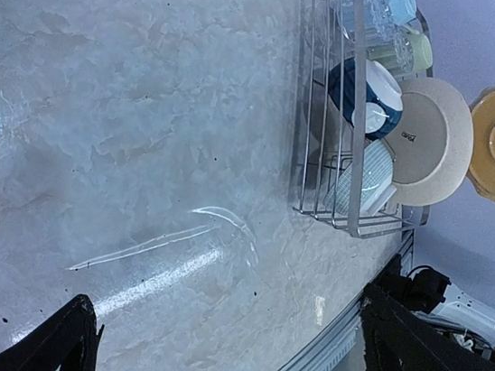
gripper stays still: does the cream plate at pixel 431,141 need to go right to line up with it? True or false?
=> false
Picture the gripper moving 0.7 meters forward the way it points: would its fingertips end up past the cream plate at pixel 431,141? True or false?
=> true
